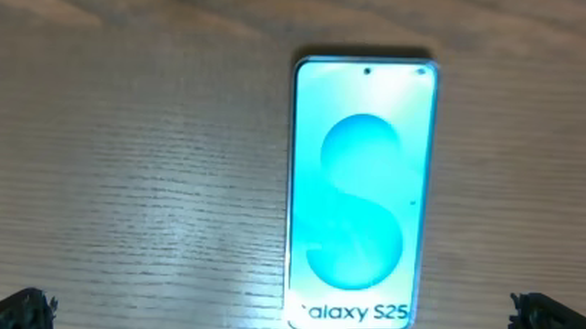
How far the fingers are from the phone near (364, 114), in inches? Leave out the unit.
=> 5.7
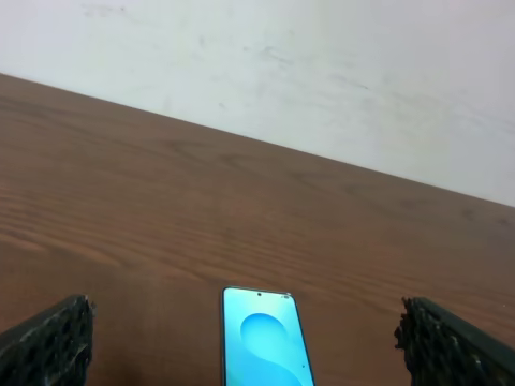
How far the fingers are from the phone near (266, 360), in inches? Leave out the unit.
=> 7.4
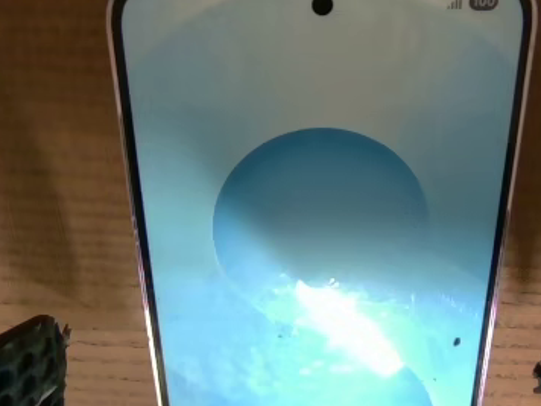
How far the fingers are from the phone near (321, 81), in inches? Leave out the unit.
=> 2.0
